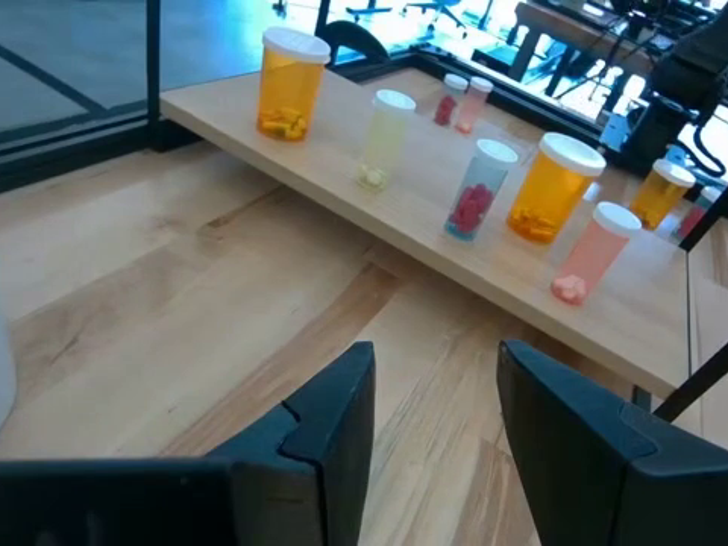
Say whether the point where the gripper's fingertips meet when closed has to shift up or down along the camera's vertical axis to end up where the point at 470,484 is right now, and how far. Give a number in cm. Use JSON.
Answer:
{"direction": "down", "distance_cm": 8.3}

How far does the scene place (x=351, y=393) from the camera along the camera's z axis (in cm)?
7.8

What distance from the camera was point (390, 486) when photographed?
225mm

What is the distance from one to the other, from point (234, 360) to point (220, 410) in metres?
0.03

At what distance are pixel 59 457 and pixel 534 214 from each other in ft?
0.97

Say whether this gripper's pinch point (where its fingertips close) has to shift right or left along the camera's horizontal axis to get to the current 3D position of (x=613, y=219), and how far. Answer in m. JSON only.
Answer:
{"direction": "right", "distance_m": 0.122}

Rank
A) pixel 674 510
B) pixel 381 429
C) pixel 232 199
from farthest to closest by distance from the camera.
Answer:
pixel 232 199, pixel 381 429, pixel 674 510

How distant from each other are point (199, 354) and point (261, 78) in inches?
7.62

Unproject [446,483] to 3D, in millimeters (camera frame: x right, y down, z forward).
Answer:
(40, 101, 233)

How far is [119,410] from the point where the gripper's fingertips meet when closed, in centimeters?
17.2

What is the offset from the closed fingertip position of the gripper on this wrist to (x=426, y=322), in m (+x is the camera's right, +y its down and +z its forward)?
(0.025, 0.012, 0.208)

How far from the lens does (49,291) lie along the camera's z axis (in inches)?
10.26

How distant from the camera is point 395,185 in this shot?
1.148ft

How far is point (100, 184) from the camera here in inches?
13.35

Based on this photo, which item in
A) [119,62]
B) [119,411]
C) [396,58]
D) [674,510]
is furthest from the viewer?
[119,62]

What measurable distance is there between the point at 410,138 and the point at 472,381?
0.731 ft

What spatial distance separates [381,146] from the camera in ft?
1.05

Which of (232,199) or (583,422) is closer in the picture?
(583,422)

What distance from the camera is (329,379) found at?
8.4 cm

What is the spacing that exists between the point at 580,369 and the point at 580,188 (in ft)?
0.40

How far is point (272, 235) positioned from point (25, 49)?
105.85 inches

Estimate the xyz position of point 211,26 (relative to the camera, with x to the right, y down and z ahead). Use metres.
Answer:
(-0.968, -1.572, 3.185)

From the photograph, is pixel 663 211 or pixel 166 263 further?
pixel 663 211

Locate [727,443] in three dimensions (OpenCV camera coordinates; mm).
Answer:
(239, 112, 306)

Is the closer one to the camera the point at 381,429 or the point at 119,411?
the point at 119,411

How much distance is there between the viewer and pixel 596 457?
63mm

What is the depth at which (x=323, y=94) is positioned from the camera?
44.3 centimetres
